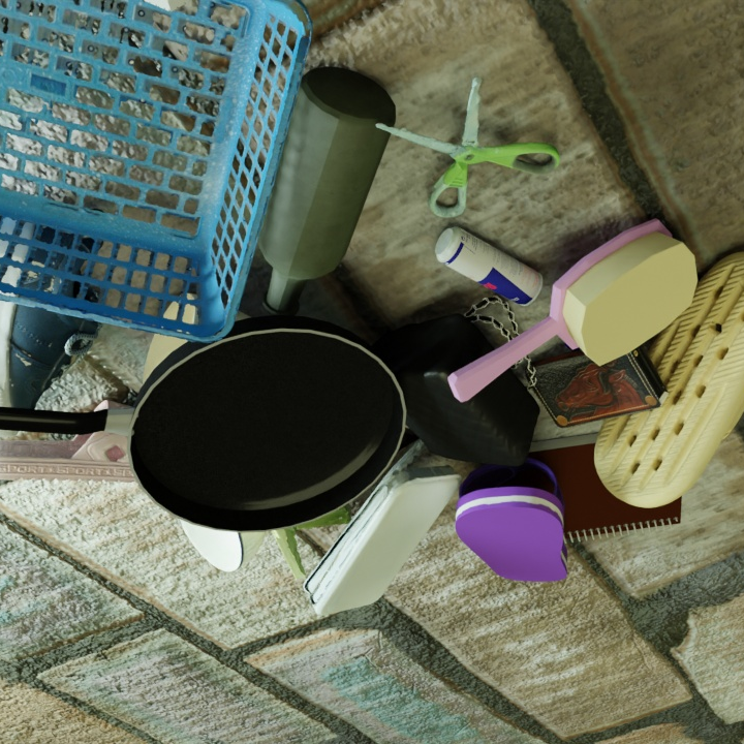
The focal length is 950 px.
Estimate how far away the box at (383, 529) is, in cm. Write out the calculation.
Opposite edges: (434, 464), (321, 616)
True span parallel to the image plane: about 19.2 cm
Apparent span = sqrt((434 - 321)^2 + (616 - 464)^2) = 189 px
Distance from the camera = focal length * true span / apparent span = 950 * 19.2 / 189 = 96.5 cm
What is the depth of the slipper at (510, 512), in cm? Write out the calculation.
Opposite edges: (530, 458), (530, 582)
True span parallel to the image plane: about 12.9 cm
Apparent span = 582 - 458 = 124 px
Distance from the camera = focal length * true span / apparent span = 950 * 12.9 / 124 = 98.8 cm
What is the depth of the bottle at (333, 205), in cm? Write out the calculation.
Opposite edges: (358, 72), (278, 313)
True span parallel to the image plane: about 19.3 cm
Apparent span = sqrt((358 - 278)^2 + (313 - 72)^2) = 254 px
Distance from the camera = focal length * true span / apparent span = 950 * 19.3 / 254 = 72.2 cm
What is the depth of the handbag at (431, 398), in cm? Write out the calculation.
Opposite edges: (405, 325), (514, 465)
True span parallel to the image plane: about 16.4 cm
Apparent span = sqrt((514 - 405)^2 + (465 - 325)^2) = 177 px
Distance from the camera = focal length * true span / apparent span = 950 * 16.4 / 177 = 88.0 cm
